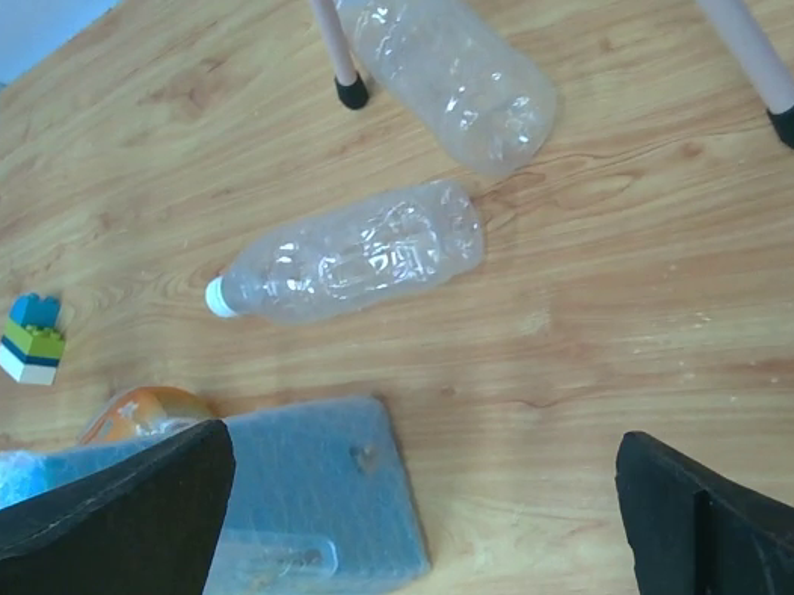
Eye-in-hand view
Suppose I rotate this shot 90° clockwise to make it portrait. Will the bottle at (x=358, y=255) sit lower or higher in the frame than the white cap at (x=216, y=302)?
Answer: lower
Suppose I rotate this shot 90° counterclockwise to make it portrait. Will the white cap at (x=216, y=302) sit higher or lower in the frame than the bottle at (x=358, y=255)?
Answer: lower
